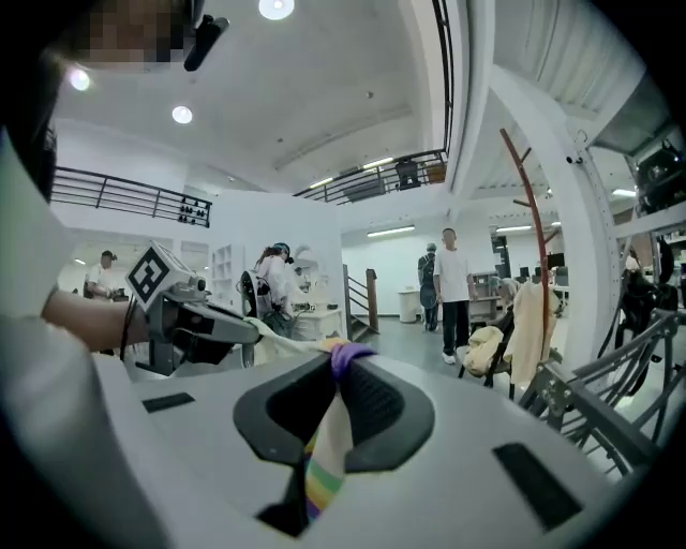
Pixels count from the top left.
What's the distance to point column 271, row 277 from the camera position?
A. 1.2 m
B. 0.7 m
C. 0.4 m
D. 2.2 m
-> A. 1.2 m
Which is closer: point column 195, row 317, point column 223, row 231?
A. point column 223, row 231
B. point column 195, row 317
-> B. point column 195, row 317
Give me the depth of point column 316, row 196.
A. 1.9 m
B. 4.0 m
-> B. 4.0 m
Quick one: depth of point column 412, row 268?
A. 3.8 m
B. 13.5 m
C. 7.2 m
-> A. 3.8 m
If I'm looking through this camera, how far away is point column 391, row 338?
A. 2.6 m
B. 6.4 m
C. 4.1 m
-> A. 2.6 m
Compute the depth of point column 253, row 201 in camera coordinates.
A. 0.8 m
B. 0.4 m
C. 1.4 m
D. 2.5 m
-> D. 2.5 m
